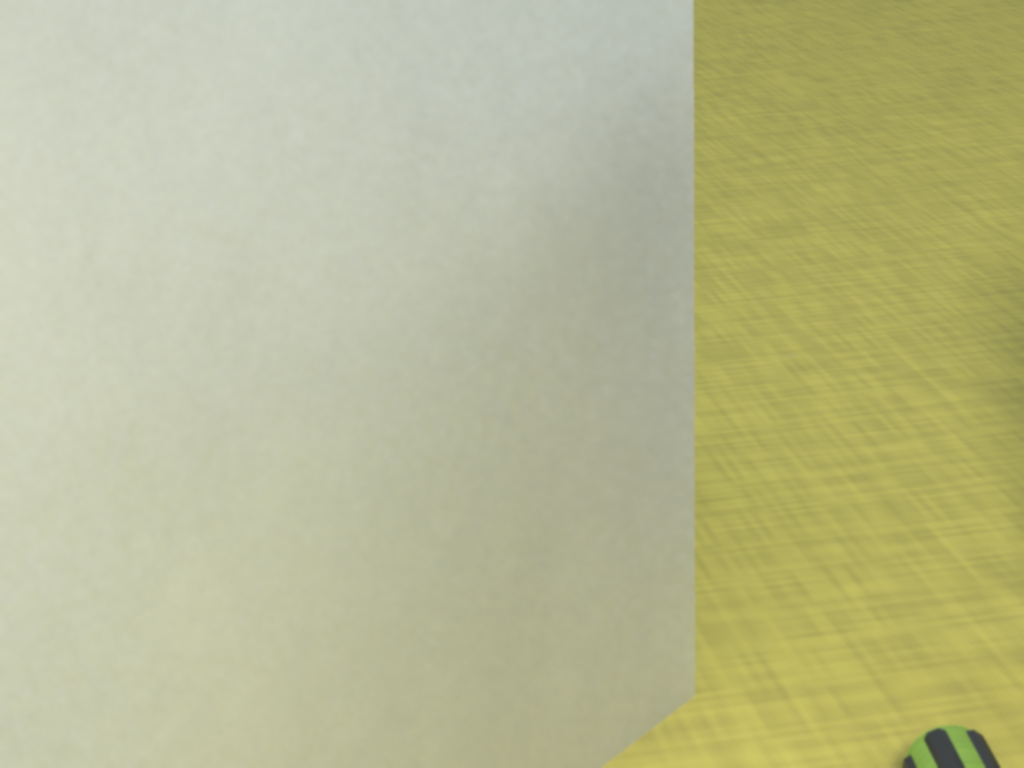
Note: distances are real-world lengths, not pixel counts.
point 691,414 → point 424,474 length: 10.0cm
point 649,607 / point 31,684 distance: 18.9cm
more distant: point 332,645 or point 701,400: point 701,400
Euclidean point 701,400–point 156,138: 39.5cm
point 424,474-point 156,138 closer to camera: point 156,138
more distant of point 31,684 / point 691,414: point 691,414
